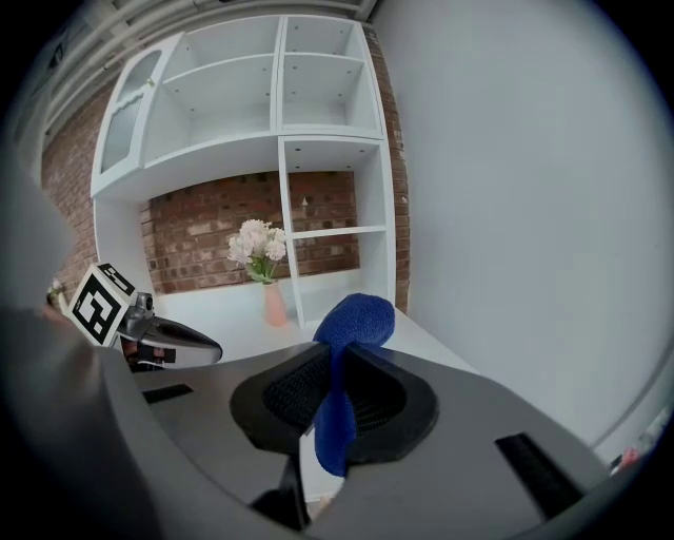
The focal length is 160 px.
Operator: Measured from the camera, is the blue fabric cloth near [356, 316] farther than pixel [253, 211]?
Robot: No.
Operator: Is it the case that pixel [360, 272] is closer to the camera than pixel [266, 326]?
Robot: No.
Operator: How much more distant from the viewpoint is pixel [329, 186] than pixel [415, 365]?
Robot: 583mm.
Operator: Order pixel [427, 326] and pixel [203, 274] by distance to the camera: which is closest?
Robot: Pixel [203, 274].
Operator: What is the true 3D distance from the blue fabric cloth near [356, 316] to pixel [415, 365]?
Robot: 52mm.
